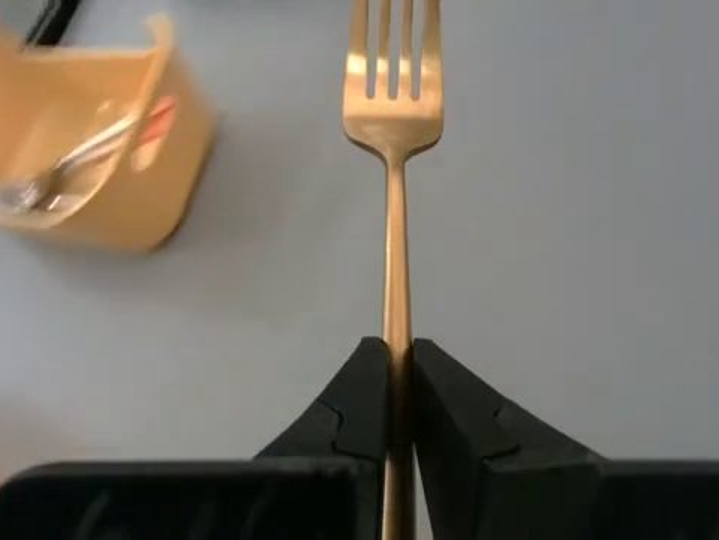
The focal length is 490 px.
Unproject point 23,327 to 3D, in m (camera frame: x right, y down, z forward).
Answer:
(-0.238, 0.041, 0.337)

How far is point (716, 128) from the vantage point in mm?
258

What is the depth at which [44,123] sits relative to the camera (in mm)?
397

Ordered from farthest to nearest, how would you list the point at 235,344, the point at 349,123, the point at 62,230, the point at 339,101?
1. the point at 339,101
2. the point at 235,344
3. the point at 62,230
4. the point at 349,123

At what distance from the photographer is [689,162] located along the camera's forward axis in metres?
0.256

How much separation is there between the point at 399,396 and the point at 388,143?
6.2 cm

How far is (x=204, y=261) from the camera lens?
1.036 ft

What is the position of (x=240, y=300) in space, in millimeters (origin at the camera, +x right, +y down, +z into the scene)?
(-73, 19, 298)

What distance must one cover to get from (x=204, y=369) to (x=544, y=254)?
0.205 metres

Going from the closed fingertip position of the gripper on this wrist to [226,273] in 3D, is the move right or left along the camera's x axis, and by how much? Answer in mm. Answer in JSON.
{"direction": "left", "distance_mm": 93}

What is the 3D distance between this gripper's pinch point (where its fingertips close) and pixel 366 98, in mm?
65

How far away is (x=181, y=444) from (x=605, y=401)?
8.94 inches

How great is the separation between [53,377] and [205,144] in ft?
0.614

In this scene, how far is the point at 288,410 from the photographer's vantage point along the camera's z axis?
267 mm

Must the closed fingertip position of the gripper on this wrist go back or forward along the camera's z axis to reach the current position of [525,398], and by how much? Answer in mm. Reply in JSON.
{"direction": "forward", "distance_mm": 129}

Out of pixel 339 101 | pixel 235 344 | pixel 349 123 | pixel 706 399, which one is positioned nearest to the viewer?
pixel 349 123

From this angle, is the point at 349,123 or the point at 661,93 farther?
the point at 661,93

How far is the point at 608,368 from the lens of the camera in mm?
233

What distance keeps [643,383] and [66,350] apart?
0.343 metres

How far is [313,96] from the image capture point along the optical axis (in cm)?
33.9

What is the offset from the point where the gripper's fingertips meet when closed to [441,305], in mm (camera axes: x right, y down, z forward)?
(36, -1, 155)

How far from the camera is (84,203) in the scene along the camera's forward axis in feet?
0.828

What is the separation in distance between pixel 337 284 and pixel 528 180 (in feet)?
0.405

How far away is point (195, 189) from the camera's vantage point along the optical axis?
0.338 metres

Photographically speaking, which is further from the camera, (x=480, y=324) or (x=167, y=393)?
(x=167, y=393)

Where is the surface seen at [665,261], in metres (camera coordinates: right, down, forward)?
(0.153, -0.004, 0.243)

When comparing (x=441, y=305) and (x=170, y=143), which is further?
(x=170, y=143)
